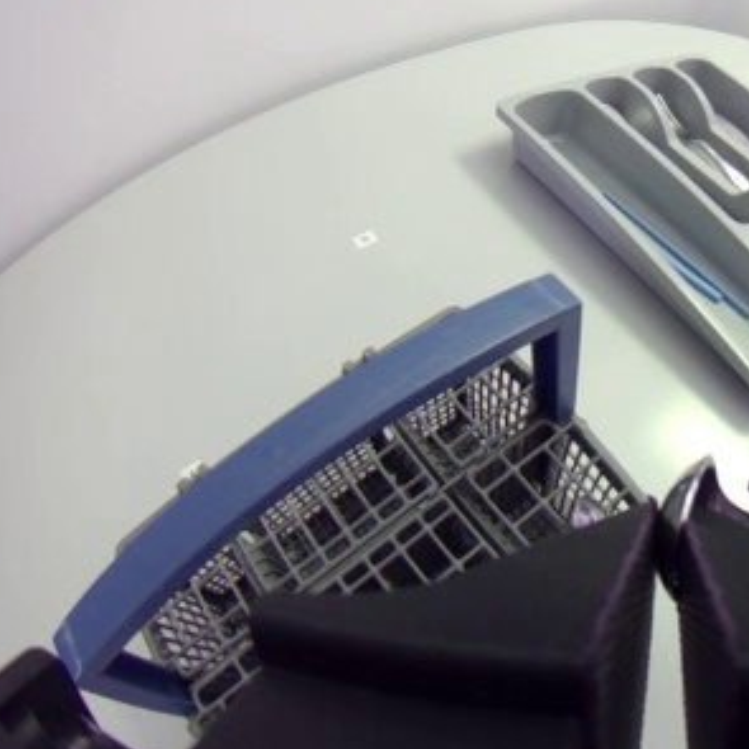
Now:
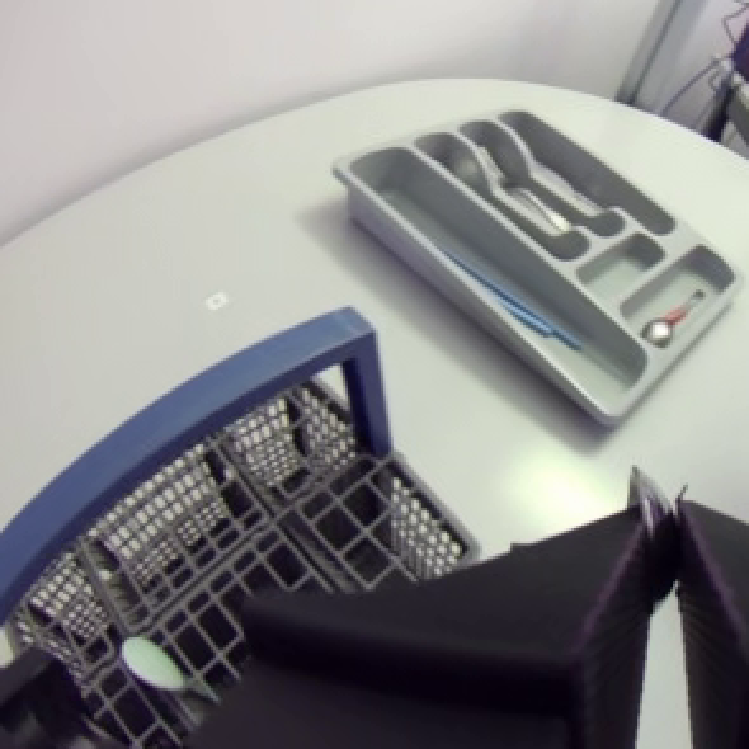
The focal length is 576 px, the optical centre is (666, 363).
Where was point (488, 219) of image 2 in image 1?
[663, 173]
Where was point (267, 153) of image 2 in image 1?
[429, 89]
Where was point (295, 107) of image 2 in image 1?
[460, 44]
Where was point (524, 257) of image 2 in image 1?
[699, 216]
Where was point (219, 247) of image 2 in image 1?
[374, 183]
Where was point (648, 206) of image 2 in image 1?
out of view
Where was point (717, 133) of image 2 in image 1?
out of view
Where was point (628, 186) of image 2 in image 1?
out of view
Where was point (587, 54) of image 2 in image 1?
out of view
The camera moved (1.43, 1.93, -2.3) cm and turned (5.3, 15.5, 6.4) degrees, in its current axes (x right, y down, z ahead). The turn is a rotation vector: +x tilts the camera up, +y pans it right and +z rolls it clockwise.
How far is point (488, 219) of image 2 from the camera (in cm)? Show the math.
Match in image 1: (663, 173)
Lens distortion: too large to triangulate
Depth ≈ 49.9 cm
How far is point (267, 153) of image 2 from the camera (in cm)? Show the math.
Match in image 1: (429, 89)
Lens distortion: too large to triangulate
Depth ≈ 50.1 cm
